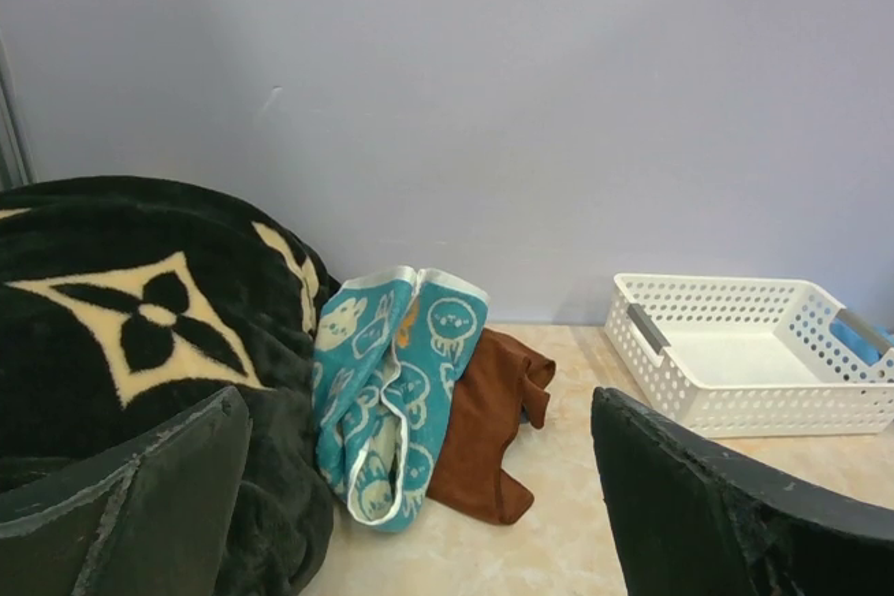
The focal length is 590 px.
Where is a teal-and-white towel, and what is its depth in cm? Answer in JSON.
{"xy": [382, 364], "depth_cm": 52.8}
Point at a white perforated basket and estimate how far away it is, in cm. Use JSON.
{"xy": [789, 368], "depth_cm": 74.8}
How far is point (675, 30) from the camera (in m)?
0.601
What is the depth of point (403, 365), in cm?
54.3
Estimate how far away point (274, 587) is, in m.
0.339
